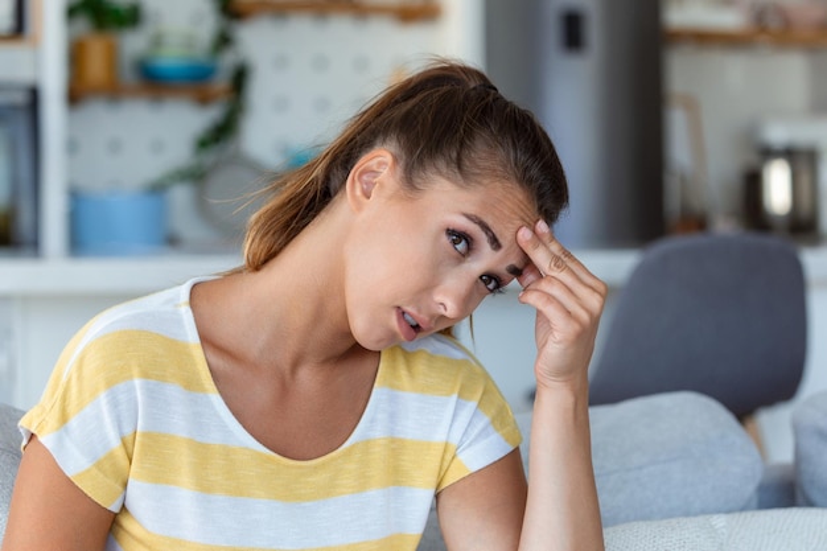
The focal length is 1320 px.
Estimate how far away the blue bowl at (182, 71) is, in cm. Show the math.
Opposite edges: (139, 69), (216, 69)
Real span ≈ 21.2 cm
Span in pixels = 216 − 139 = 77 px
Depth = focal length × real span ÷ span in pixels = 1320 × 21.2 ÷ 77 = 363.4 cm
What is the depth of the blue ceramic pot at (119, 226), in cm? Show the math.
Opposite edges: (71, 224), (166, 223)
Real span ≈ 24.7 cm
Span in pixels = √((166 − 71)² + (224 − 223)²) = 95 px
Depth = focal length × real span ÷ span in pixels = 1320 × 24.7 ÷ 95 = 343.2 cm
